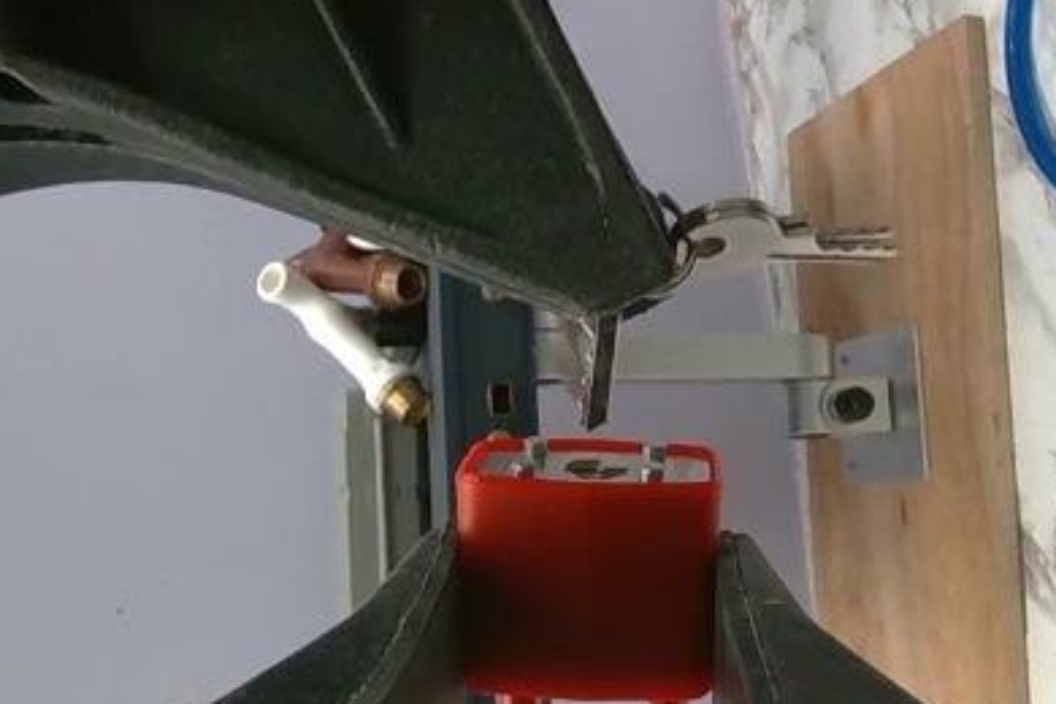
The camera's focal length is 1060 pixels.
I'm wondering whether the small red block-shaped padlock at (591, 537) is less wide than 2 in. Return a boolean. -> True
Give me the range from the camera to the small key at (735, 234). A rough figure will do. -> 5 in.
